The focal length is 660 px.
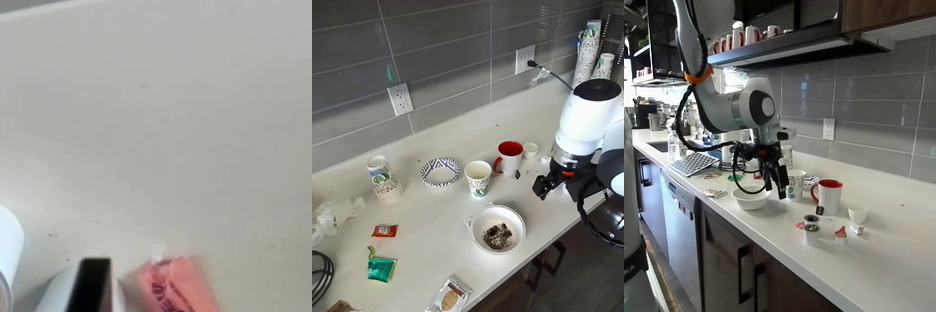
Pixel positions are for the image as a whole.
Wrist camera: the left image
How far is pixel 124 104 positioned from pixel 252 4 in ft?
0.200

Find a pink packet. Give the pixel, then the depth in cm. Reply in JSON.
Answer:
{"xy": [180, 300], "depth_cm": 28.7}

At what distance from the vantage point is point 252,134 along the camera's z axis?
261 millimetres

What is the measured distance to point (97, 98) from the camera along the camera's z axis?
0.854 feet

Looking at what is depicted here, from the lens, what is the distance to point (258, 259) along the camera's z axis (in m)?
0.284

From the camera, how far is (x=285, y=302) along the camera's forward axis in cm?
29.2

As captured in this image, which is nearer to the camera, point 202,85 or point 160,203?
point 202,85

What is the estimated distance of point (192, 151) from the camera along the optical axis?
266 millimetres

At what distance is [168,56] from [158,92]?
0.014 m

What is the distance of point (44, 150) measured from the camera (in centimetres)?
27.1

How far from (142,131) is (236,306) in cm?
9.4

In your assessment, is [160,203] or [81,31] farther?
[160,203]

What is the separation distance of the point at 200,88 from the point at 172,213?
0.183ft

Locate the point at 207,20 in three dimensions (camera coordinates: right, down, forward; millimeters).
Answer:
(19, -49, 245)

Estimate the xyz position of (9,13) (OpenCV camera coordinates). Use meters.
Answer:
(-0.054, -0.052, 0.251)

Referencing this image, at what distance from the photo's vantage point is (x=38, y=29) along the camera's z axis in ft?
0.825

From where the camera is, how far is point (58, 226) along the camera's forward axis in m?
0.285

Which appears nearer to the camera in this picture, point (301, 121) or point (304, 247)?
point (301, 121)
